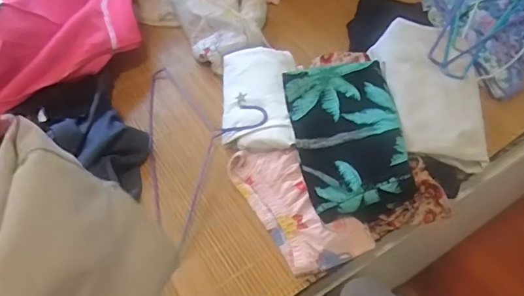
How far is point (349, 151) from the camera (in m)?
0.731
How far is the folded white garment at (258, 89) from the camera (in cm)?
84.1
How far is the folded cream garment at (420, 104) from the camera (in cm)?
79.8
